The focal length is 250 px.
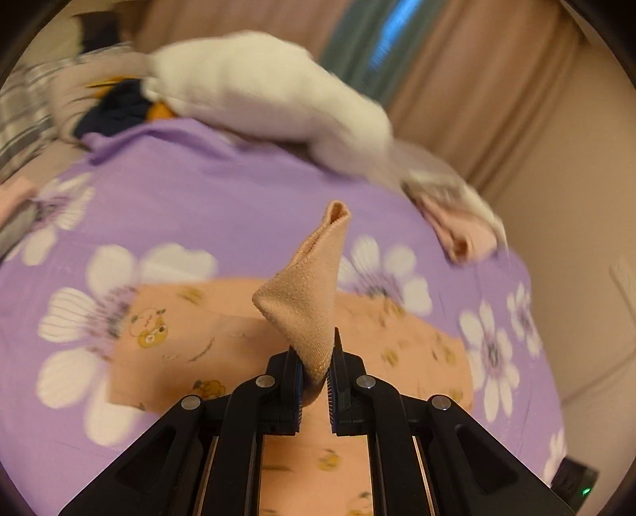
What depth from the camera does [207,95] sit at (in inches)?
11.55

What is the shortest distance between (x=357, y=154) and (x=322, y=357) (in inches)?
14.54

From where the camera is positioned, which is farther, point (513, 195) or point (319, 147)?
point (513, 195)

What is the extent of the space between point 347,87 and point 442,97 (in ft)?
3.062

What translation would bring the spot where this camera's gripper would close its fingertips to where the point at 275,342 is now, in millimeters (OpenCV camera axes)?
(-44, 39, 119)

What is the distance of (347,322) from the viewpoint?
0.317 metres

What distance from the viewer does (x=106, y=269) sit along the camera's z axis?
0.733 feet

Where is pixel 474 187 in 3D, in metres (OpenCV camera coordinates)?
(0.955, -0.522, 1.207)

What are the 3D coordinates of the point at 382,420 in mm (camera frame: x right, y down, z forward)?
(18, 41, 58)

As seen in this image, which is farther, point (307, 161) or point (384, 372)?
point (307, 161)

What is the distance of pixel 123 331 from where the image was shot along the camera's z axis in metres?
0.191

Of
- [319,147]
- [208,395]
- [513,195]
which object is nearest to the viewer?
[208,395]

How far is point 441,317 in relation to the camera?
0.398 meters

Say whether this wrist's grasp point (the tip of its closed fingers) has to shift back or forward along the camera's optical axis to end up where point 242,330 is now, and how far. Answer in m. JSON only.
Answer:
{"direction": "forward", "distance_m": 0.115}

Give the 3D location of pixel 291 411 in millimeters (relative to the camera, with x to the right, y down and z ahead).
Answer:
(-8, 45, 70)

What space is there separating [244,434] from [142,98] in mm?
596

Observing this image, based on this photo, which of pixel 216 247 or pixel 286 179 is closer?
pixel 216 247

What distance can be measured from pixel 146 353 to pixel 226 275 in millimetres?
141

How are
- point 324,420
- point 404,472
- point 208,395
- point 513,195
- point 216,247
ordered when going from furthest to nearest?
point 513,195 → point 216,247 → point 324,420 → point 208,395 → point 404,472

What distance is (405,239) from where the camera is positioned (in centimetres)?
46.4

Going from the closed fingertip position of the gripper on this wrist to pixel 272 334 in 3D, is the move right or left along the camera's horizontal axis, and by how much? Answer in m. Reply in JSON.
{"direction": "left", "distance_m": 0.047}

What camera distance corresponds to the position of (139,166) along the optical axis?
29.2cm

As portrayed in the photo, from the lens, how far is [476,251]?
0.455 metres

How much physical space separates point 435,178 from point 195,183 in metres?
0.523

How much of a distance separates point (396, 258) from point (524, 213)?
119.8 centimetres

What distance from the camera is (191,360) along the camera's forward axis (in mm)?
204

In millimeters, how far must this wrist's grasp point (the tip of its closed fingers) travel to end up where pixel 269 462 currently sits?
150
